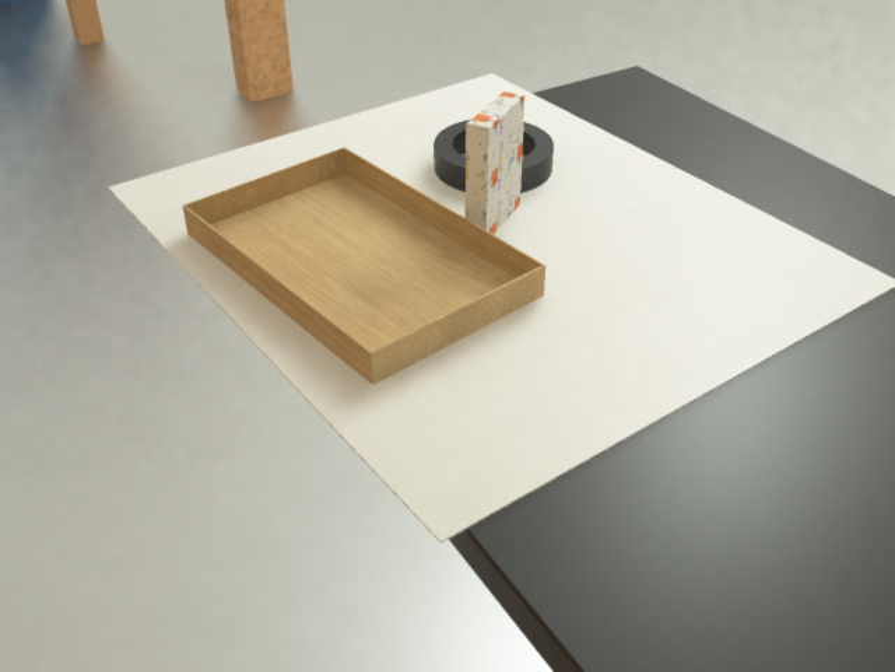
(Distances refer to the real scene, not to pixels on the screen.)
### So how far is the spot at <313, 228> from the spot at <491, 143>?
17.0 cm

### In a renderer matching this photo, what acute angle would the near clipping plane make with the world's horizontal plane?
53°

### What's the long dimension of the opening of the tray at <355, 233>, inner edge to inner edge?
25.3 cm

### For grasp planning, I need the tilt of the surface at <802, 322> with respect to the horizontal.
0°

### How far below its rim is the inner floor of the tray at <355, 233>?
2.6 cm

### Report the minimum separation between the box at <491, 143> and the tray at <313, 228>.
1.0 cm

